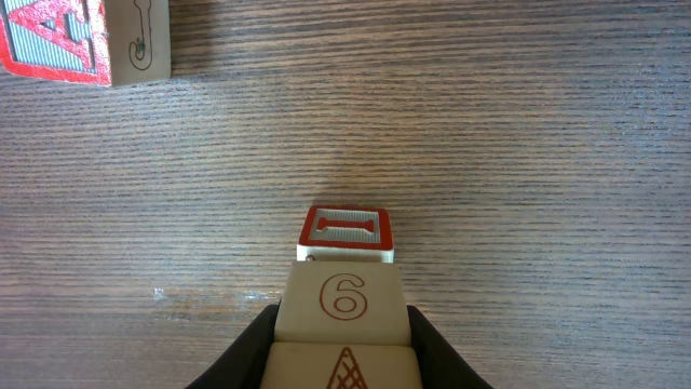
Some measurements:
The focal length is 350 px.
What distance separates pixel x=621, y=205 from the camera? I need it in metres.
0.128 metres
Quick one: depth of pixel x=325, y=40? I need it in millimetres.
113 millimetres
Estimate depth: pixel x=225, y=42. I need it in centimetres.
11.5 centimetres
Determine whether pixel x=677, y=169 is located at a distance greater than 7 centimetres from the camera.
Yes
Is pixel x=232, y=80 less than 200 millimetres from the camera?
Yes
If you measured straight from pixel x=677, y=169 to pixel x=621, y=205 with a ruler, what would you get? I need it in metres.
0.020 metres
